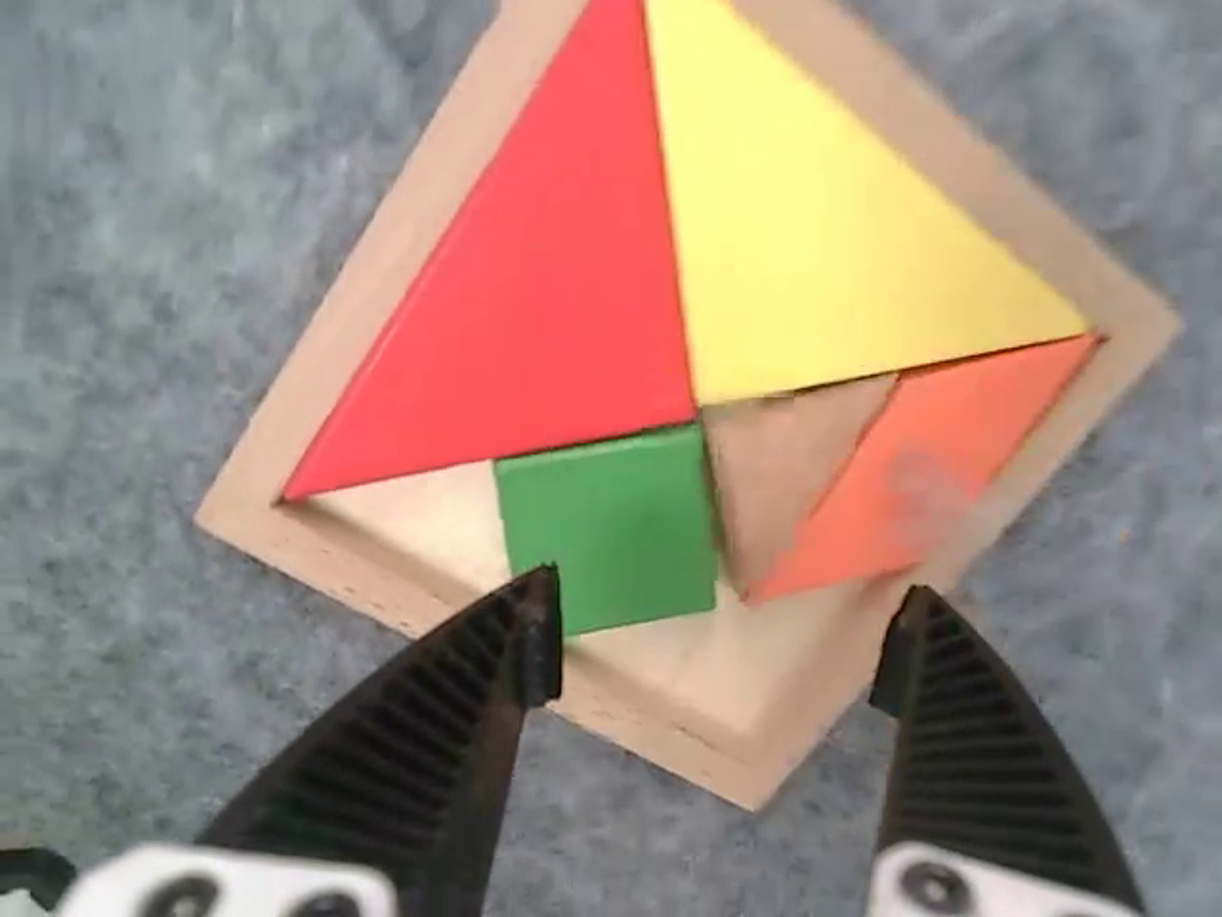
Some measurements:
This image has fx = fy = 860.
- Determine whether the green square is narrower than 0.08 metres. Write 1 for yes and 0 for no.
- 1
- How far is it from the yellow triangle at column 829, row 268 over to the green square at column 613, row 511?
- 0.058 metres
